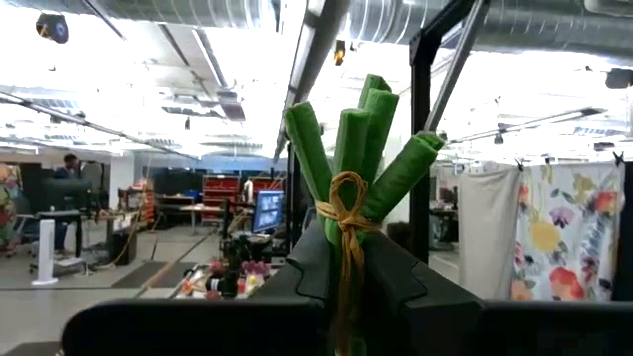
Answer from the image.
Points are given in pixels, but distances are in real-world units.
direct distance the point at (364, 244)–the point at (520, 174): 3.2 meters
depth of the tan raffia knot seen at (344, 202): 0.1 meters
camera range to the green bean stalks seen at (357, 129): 0.1 meters
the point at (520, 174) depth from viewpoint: 2.8 meters
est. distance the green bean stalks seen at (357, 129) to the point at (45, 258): 6.1 meters
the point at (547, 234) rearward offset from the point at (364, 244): 2.4 meters
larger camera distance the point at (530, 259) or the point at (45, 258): The point at (45, 258)
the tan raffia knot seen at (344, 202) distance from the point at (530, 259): 3.1 meters
